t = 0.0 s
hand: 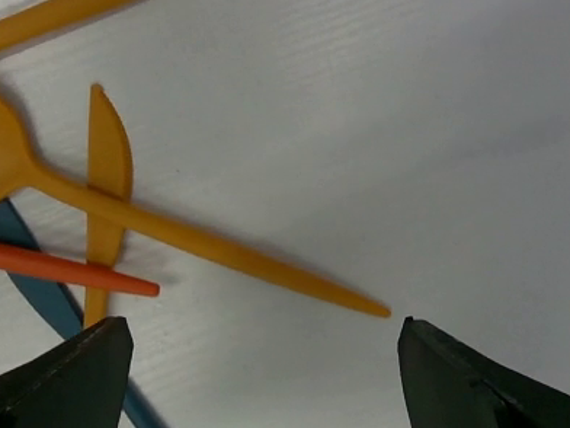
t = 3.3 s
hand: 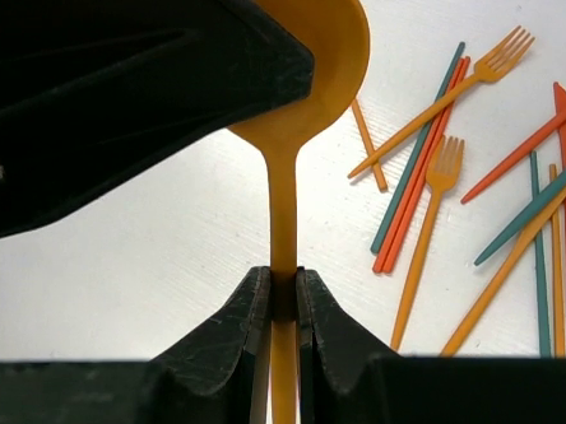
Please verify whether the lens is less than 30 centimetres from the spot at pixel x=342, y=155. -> no
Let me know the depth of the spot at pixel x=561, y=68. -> 38.3 centimetres
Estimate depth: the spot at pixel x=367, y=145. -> 40.3 centimetres
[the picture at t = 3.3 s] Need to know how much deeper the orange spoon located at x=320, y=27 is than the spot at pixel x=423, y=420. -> 8.4 centimetres
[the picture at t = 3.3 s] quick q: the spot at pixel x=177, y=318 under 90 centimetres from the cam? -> yes
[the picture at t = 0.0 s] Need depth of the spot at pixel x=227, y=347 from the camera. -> 20.4 centimetres
